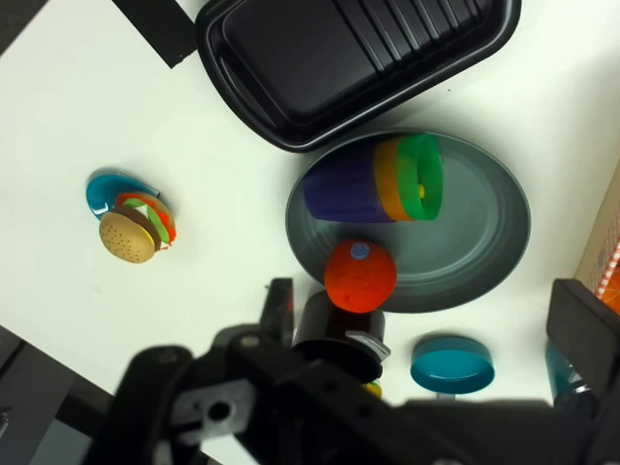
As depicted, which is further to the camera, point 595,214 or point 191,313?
point 191,313

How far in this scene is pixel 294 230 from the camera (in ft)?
1.759

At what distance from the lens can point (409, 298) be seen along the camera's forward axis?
568 millimetres

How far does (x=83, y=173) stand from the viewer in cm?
56.9

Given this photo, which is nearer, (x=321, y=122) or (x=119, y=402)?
(x=119, y=402)

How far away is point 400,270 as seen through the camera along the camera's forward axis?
56.5 cm

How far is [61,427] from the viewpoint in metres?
3.065

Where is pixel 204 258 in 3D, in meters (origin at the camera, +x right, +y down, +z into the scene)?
(-0.140, 0.035, 0.635)

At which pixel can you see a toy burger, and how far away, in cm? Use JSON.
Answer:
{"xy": [135, 228], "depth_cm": 52.7}

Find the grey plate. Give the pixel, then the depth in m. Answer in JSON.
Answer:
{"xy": [480, 258], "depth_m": 0.516}

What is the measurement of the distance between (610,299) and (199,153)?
0.461 m

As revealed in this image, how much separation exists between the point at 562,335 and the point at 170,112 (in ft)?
1.438

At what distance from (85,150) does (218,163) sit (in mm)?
154

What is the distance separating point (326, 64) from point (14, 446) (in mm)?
2694

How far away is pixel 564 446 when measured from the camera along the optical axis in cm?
8.3

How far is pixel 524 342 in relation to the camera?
632 mm

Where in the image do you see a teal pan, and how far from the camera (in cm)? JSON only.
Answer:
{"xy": [453, 369], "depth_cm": 66.7}

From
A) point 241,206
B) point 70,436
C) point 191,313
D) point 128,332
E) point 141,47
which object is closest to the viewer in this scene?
point 141,47

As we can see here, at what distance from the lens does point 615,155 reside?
0.432 meters

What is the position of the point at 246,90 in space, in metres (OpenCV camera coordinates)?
(-0.058, -0.130, 0.435)
